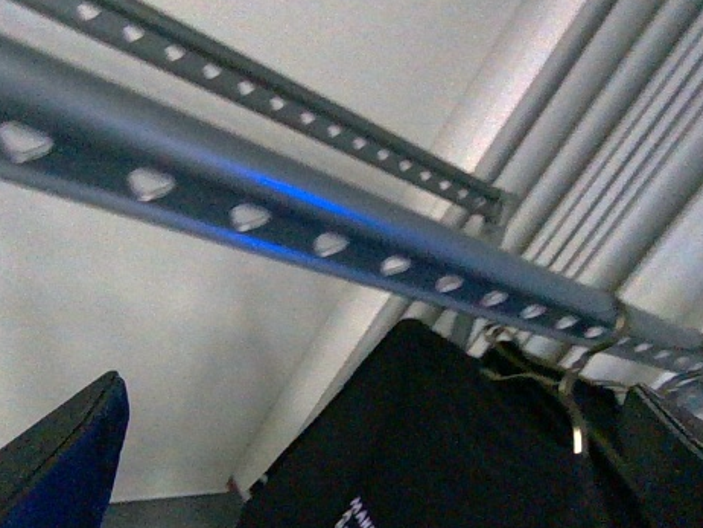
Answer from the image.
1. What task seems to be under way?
Handling clothes on a rack
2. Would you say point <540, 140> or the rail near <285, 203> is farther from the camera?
Point <540, 140>
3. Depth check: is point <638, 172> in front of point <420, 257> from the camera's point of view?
Nope
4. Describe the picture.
A tilted, blurry view shows dark clothing on a hanger below a grey metal bar with a row of holes, with a pale wall and ridged panels behind.
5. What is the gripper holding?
Nothing that can be seen
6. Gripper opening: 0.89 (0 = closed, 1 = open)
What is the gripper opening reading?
0.89
